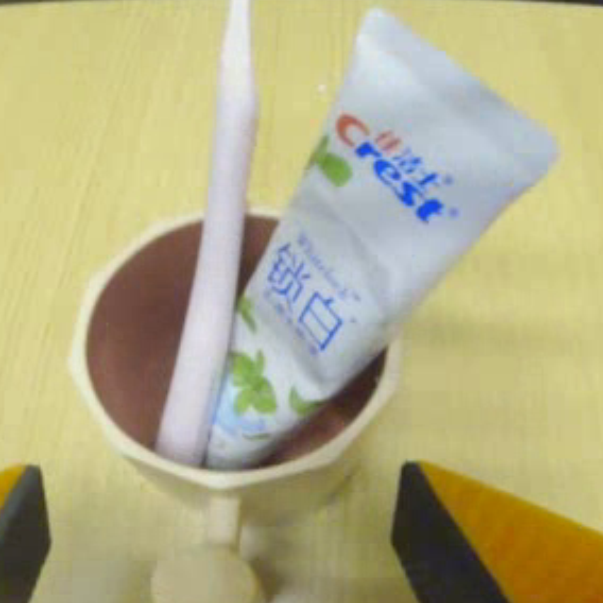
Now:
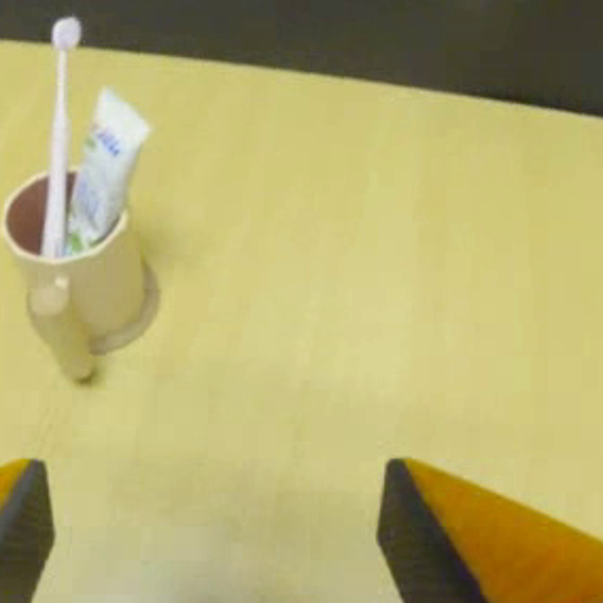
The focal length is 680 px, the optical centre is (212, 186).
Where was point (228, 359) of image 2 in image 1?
out of view
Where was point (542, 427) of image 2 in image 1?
hidden
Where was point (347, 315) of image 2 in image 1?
hidden
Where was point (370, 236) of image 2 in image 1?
hidden
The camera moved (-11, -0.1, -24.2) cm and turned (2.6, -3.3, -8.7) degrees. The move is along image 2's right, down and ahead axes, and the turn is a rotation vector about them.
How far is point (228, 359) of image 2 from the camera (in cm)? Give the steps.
Same point in image 1: out of view, so can't triangulate
Estimated depth ≈ 45.2 cm
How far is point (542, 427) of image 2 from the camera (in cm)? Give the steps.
Same point in image 1: hidden, so can't triangulate
Estimated depth ≈ 40.3 cm
